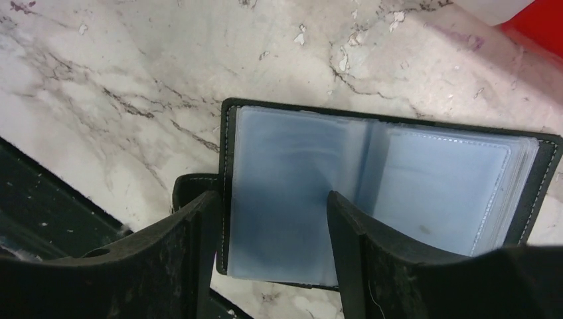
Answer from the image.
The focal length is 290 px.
### How far forward of the tool tip is the black card holder at pixel [548, 155], along the tool axis?
Around 5 mm forward.

### Lateral shift needed to align the end effector with the black card holder at pixel [548, 155]?
Should be 128 mm right.

